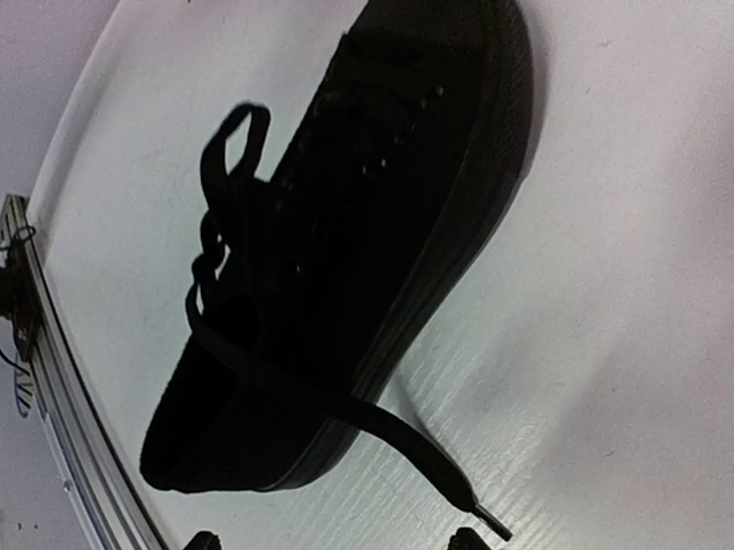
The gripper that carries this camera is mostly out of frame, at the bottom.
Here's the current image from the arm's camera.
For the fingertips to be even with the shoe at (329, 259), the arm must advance 90 millimetres.
